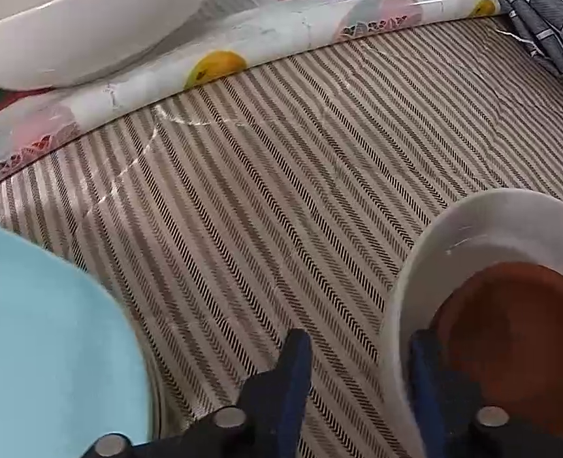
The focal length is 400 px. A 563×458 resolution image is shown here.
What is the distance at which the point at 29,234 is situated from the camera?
17.7 centimetres

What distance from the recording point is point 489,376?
0.118m

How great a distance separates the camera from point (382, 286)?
0.176 m

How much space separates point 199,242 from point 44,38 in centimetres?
12.6

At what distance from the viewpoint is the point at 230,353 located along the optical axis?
6.25 inches

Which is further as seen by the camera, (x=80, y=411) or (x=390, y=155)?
(x=390, y=155)

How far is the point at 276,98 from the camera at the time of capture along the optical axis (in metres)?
0.229

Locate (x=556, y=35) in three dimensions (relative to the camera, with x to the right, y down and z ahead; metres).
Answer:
(0.235, -0.179, 0.265)

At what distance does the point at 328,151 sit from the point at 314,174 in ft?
0.061

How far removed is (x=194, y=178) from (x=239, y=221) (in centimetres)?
3.4

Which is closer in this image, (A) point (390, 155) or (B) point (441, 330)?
(B) point (441, 330)

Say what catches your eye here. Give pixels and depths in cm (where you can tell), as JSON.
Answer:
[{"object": "white plate", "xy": [521, 224], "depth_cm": 14.0}, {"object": "blue plate", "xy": [6, 374]}, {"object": "brown dish", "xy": [528, 348], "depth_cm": 11.9}]

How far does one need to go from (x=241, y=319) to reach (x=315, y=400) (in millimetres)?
45

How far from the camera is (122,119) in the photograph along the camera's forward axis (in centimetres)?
21.4

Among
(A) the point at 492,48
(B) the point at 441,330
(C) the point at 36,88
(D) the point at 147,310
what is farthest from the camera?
(A) the point at 492,48

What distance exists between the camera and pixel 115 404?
0.372 ft

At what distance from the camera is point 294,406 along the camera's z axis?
0.291ft

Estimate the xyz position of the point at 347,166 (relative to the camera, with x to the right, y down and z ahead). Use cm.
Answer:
(3.4, -3.3, 20.8)
